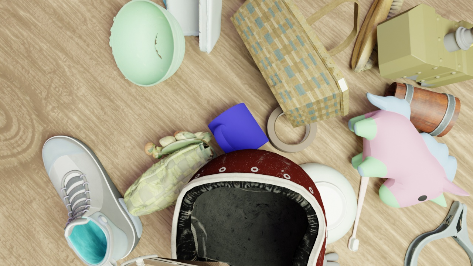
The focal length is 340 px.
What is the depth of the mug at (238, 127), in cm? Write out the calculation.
Opposite edges: (229, 107), (257, 149)
Actual size ~ 8.9 cm
Size in pixels = sqrt((257 - 229)**2 + (149 - 107)**2) = 50 px
Depth = focal length * actual size / size in pixels = 340 * 8.9 / 50 = 60.5 cm
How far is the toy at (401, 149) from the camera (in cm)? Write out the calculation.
Opposite edges: (368, 92), (456, 195)
Actual size ~ 23.7 cm
Size in pixels = sqrt((456 - 368)**2 + (195 - 92)**2) = 135 px
Depth = focal length * actual size / size in pixels = 340 * 23.7 / 135 = 59.7 cm
